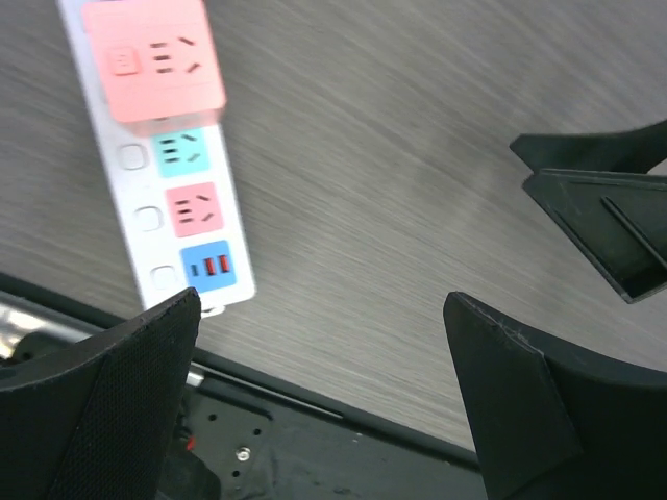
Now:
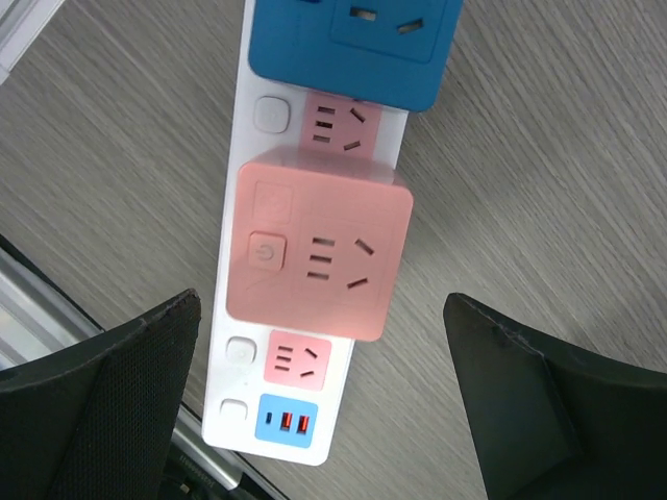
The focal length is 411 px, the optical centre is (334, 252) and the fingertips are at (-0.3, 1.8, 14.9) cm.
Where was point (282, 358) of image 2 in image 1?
[183, 212]
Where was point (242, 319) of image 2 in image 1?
[127, 122]
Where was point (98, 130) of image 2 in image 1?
out of view
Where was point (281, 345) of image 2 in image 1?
[177, 200]
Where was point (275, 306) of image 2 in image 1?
[147, 102]
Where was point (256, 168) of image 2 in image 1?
[92, 5]
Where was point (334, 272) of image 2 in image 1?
[174, 64]
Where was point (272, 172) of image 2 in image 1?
[104, 6]
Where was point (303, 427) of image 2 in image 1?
[225, 266]
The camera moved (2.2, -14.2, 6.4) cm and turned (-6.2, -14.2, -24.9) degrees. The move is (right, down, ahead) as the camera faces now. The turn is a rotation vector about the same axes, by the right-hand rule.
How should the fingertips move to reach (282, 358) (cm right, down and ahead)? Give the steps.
Match in image 1: (183, 212)
Lens distortion: small
Without the rotation = (183, 212) rotated by (6.2, 14.2, 24.9) degrees = (325, 134)
Parallax in y = 134 - 358 = -224 px
Pixels from centre = 134 - 252 = -118 px
Depth = (focal length × move down - pixels from centre × move ahead) / parallax = (411 × (-14.2) - (-118) × 6.4) / (-224) = (-5836.2 - (-755.2)) / (-224) = -5081 / (-224) = 22.7 cm
Right of the camera = (x - centre x) × depth / focal length = (282 - 334) × 22.7 / 411 = -2.9 cm
Down from the camera = (y - centre y) × depth / focal length = (358 - 252) × 22.7 / 411 = 5.9 cm
Offset = (right, down, depth) - fingertips = (-2.9, 5.9, 22.7) - (-0.3, 1.8, 14.9) = (-2.6, 4.1, 7.8) cm
Is that point where the fingertips would close? no
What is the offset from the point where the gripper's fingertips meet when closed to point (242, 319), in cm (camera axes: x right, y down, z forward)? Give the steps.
Match in image 1: (127, 122)
Lens distortion: small
Without the rotation = (127, 122) rotated by (6.2, 14.2, 24.9) degrees = (312, 30)
Parallax in y = 30 - 319 = -289 px
Pixels from centre = 30 - 252 = -222 px
Depth = (focal length × move down - pixels from centre × move ahead) / parallax = (411 × (-14.2) - (-222) × 6.4) / (-289) = (-5836.2 - (-1420.8)) / (-289) = -4415.4 / (-289) = 15.3 cm
Right of the camera = (x - centre x) × depth / focal length = (242 - 334) × 15.3 / 411 = -3.4 cm
Down from the camera = (y - centre y) × depth / focal length = (319 - 252) × 15.3 / 411 = 2.5 cm
Offset = (right, down, depth) - fingertips = (-3.4, 2.5, 15.3) - (-0.3, 1.8, 14.9) = (-3.1, 0.7, 0.4) cm
Is that point where the fingertips would close? maybe
